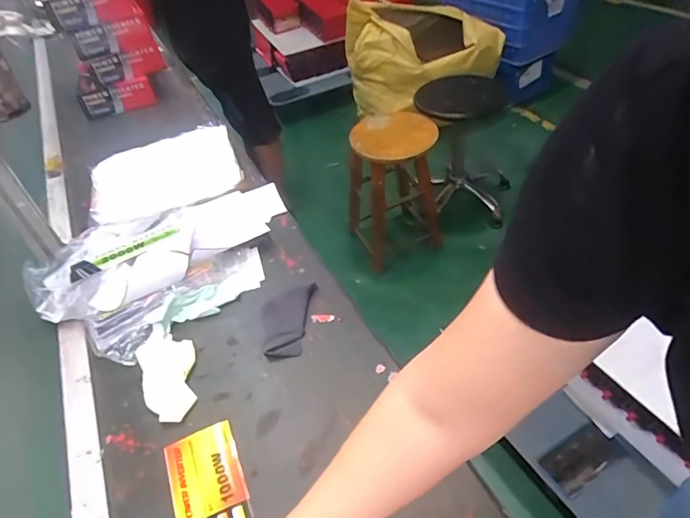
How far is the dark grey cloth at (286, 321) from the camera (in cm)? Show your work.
Edges: (293, 287), (275, 360)
Actual span ~ 11.4 cm
Apparent span = sqrt((293 - 275)**2 + (360 - 287)**2) = 75 px
Focal length ~ 490 px
Distance from the camera = focal length * actual span / apparent span = 490 * 11.4 / 75 = 74.5 cm
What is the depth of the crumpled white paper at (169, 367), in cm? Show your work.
Edges: (160, 323), (163, 423)
Actual span ~ 14.3 cm
Apparent span = sqrt((163 - 160)**2 + (423 - 323)**2) = 100 px
Distance from the camera = focal length * actual span / apparent span = 490 * 14.3 / 100 = 70.1 cm
